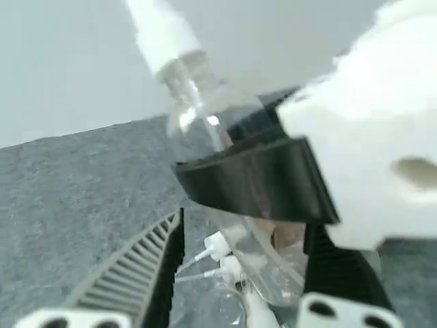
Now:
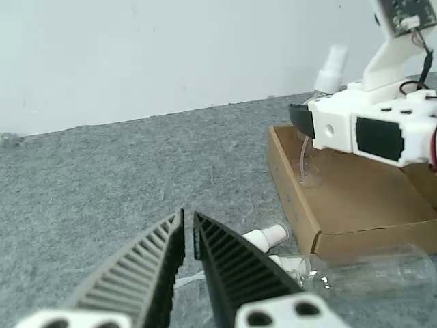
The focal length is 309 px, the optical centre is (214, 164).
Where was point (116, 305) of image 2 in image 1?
on the gripper
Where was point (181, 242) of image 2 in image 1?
on the gripper
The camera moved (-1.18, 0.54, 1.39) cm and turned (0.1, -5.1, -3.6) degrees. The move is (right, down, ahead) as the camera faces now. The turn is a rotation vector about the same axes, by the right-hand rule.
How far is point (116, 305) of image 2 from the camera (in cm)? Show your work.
Same point in image 1: it moves with the camera, so can't triangulate
Depth ≈ 7.9 cm
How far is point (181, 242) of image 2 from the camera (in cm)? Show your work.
Same point in image 1: it moves with the camera, so can't triangulate
Depth ≈ 11.8 cm
